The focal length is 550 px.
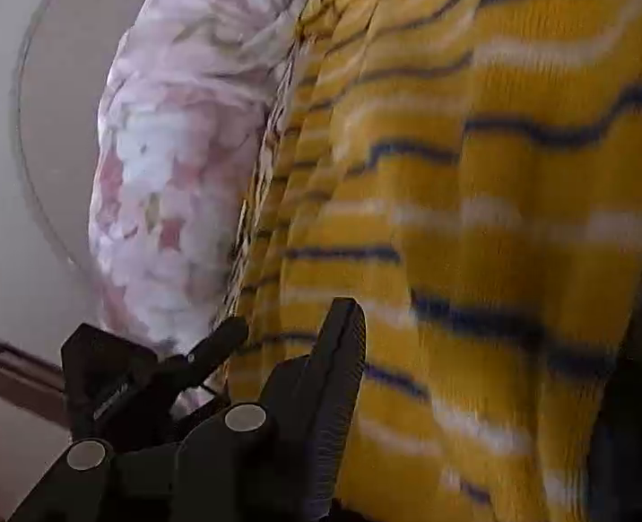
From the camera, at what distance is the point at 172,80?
73.3 centimetres

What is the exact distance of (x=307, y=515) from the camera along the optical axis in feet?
0.238

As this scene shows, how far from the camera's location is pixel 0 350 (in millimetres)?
812

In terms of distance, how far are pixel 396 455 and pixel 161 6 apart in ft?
2.456

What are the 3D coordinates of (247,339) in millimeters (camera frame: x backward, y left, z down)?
(-357, 49, 51)

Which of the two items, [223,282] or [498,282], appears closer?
[498,282]

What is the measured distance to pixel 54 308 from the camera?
1430mm

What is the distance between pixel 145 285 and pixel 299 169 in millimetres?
477

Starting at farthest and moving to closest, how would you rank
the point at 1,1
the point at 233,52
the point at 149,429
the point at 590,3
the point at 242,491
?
the point at 1,1, the point at 233,52, the point at 149,429, the point at 590,3, the point at 242,491

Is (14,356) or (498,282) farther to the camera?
(14,356)

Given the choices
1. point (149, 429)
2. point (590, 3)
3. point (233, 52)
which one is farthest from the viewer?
point (233, 52)

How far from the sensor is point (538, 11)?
0.112 meters

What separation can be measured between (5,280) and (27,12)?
79.9cm

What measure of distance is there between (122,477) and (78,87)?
65.17 inches

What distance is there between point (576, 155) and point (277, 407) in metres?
0.072

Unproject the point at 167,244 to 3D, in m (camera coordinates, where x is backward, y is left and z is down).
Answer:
(-0.756, 0.217, -0.017)

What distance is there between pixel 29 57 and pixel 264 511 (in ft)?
5.722

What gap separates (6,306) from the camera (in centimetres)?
138.2

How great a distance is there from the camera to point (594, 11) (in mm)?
97

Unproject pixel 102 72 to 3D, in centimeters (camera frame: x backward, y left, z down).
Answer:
(-151.3, 68.5, -52.7)

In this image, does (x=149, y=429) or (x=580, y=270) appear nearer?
(x=580, y=270)

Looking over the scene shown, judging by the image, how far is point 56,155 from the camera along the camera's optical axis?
57.44 inches

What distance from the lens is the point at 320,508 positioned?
0.077 meters
